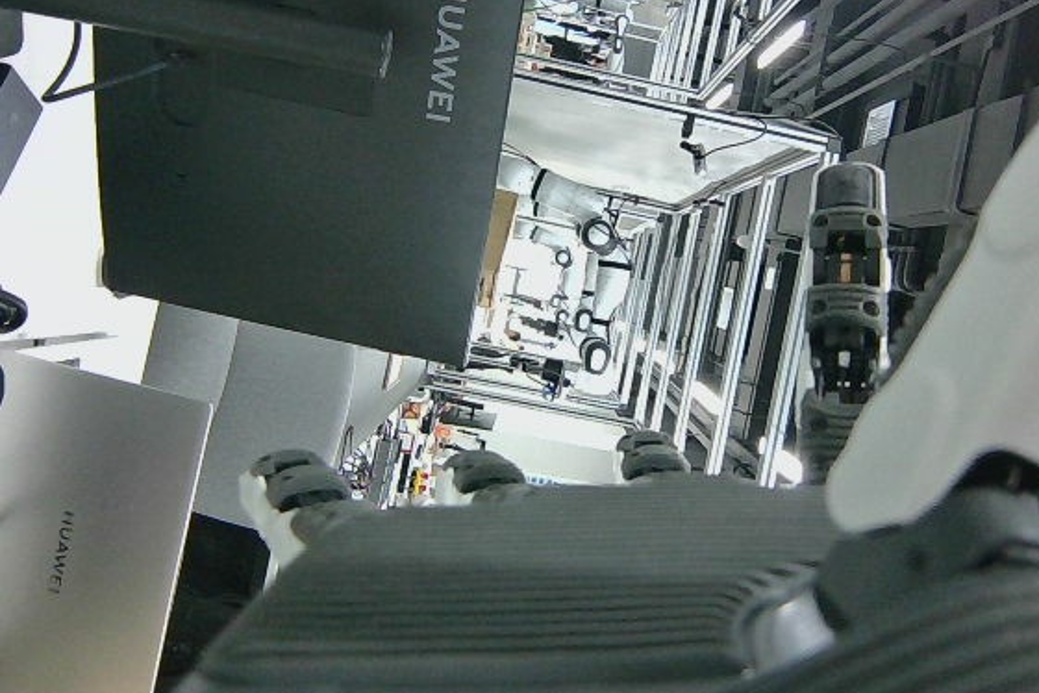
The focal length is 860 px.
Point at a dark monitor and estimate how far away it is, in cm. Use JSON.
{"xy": [306, 197], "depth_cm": 68.8}
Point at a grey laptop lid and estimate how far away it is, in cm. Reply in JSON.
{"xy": [100, 454], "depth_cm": 74.1}
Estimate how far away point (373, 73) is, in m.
0.58
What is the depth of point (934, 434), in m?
0.08
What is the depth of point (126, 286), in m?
0.74
